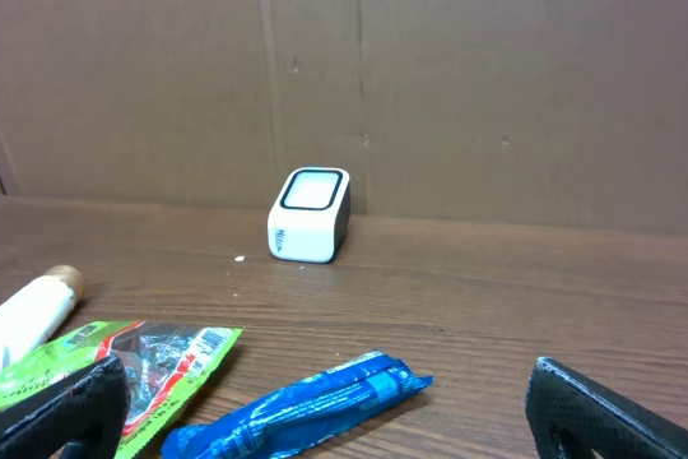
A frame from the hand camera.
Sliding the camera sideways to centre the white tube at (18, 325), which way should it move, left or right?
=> Left.
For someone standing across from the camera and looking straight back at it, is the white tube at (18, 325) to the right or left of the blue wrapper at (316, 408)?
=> Right.
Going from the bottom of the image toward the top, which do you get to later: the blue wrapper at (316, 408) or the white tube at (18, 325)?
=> The white tube.
